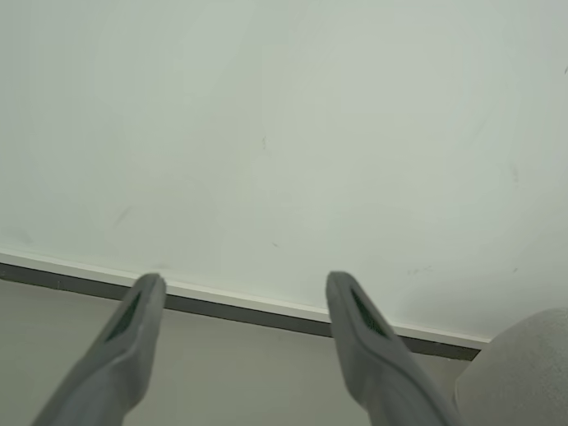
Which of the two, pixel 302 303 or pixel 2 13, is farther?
pixel 302 303

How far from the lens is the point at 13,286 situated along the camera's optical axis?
70.1 cm

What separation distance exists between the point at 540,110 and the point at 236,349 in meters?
0.659

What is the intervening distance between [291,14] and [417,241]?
1.502 feet

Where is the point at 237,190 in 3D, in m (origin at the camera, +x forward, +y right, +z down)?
(0.690, -0.081, -0.038)

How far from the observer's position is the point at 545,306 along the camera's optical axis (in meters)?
0.909

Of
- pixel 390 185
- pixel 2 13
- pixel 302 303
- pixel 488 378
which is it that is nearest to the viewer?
pixel 2 13

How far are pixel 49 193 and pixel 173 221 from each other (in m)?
0.216

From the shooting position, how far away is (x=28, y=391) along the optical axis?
21.23 inches

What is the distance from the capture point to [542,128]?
27.78 inches

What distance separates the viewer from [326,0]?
575 mm

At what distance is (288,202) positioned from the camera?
2.339 feet

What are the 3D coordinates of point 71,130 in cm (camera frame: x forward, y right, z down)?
(60.5, -33.3, -13.1)

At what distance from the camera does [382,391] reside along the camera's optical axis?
0.072 metres

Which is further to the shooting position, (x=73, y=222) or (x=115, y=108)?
(x=73, y=222)

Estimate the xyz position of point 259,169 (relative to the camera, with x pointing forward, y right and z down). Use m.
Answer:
(0.676, -0.042, -0.072)

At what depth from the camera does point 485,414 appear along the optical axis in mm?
606

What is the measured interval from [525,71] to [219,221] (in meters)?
0.531

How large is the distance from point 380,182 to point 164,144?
0.369 meters

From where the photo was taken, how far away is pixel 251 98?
62.1 cm

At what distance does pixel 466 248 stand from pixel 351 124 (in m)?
0.353

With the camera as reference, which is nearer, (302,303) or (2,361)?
(2,361)

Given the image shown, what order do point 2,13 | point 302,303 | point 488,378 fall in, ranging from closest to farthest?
point 2,13 < point 488,378 < point 302,303
